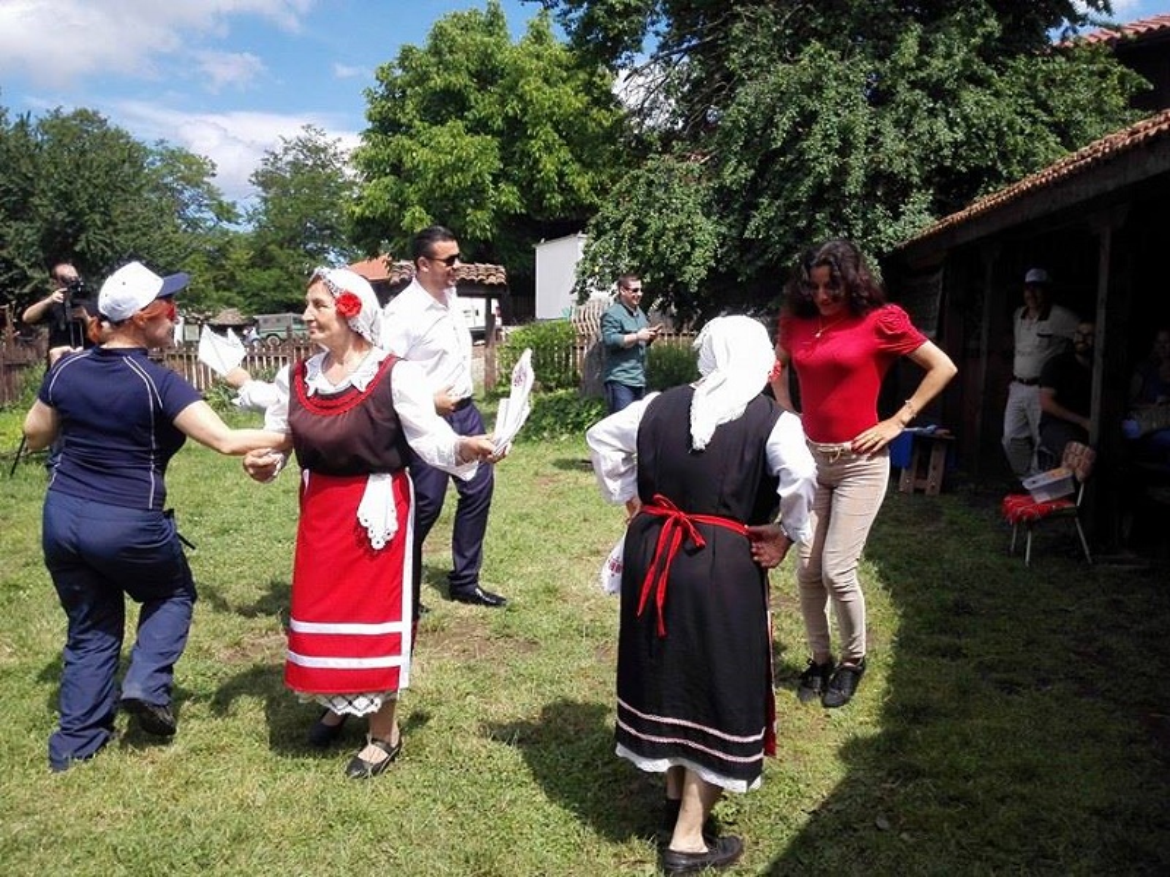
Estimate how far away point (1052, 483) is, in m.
6.25
